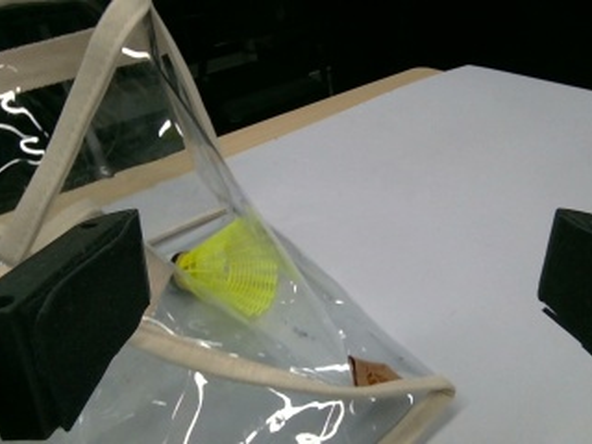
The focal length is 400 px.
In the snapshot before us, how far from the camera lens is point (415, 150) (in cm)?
43.2

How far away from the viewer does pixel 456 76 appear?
60.8 centimetres

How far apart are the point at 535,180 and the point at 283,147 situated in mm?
262

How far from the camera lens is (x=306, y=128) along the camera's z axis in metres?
0.495

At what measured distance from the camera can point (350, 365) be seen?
20.1 cm

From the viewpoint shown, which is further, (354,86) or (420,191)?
(354,86)

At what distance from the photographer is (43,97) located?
0.913 feet

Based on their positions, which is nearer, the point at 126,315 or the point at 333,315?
the point at 126,315

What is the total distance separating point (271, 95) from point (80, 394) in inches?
48.97

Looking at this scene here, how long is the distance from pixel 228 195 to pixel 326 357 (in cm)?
20.0

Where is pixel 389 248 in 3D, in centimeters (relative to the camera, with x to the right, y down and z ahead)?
(7.3, 2.1, 31.1)

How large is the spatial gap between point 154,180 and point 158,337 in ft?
0.946

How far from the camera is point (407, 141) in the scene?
45.1cm

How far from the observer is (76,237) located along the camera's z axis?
3.08 inches

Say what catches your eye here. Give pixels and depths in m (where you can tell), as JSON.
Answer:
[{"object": "yellow shuttlecock", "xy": [234, 271], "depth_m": 0.289}, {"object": "small brown tag", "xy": [370, 372], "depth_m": 0.202}, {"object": "bag", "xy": [110, 185]}]

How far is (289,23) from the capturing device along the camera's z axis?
1147 millimetres

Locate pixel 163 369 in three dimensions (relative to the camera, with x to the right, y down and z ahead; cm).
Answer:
(-7.6, 8.5, 23.4)

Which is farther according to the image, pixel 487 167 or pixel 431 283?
pixel 487 167
